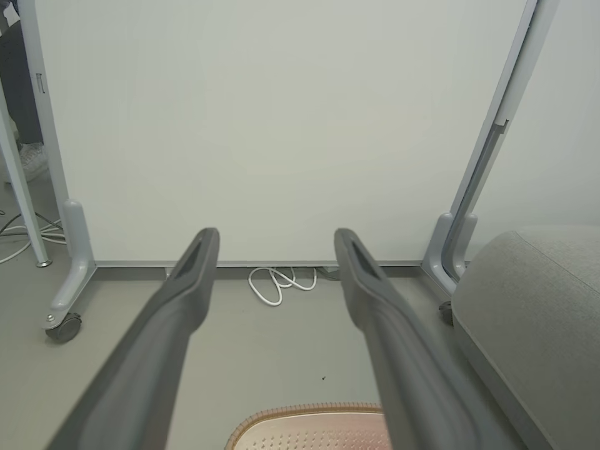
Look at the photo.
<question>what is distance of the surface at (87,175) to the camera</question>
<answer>Approximately 63.8 centimetres.</answer>
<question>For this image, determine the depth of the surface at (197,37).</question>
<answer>Maybe 54.9 centimetres.</answer>
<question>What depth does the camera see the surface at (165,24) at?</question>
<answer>Its depth is about 52.8 centimetres.</answer>
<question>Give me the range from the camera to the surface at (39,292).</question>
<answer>Approximately 72.7 centimetres.</answer>
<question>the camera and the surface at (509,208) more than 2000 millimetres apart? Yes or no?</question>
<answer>no</answer>
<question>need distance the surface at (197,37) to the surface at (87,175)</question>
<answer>I'd say 37.9 centimetres.</answer>
